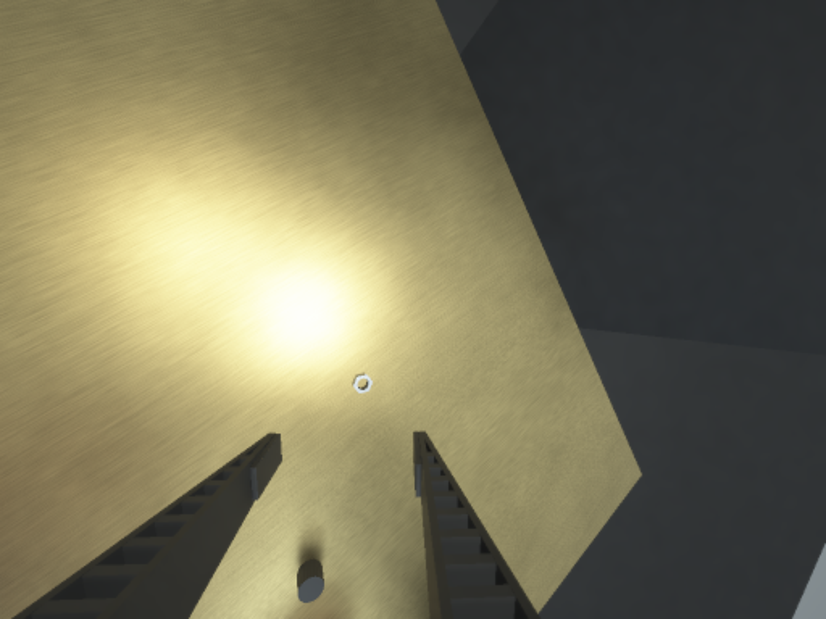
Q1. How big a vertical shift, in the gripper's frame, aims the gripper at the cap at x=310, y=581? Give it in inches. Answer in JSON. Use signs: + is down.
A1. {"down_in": 5.2}

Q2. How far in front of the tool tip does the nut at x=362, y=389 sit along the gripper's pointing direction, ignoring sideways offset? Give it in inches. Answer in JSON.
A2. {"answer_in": 3.3}

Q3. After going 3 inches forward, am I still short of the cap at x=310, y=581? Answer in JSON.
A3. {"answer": false}

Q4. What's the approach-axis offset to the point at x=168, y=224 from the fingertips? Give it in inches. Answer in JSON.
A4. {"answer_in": 2.3}

